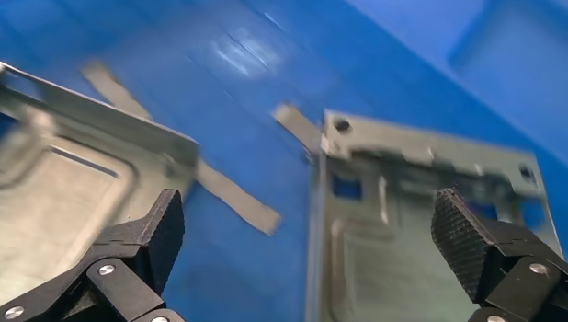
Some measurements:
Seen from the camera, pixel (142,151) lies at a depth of 24.2 centimetres.
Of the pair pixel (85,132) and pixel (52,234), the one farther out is pixel (85,132).
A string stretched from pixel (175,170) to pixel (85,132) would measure 5.9 centimetres.
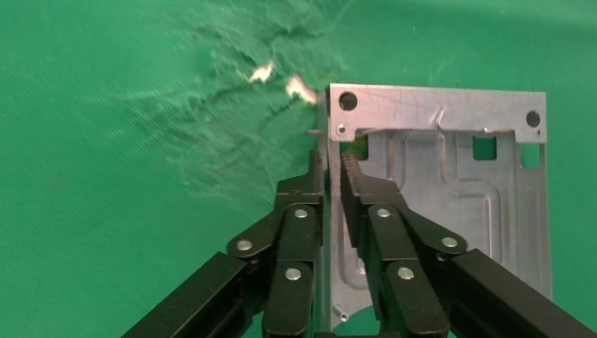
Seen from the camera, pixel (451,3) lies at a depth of 20.0 centimetres.
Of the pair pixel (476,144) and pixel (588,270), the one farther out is pixel (588,270).
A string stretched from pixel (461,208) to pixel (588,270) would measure 12.1 centimetres.
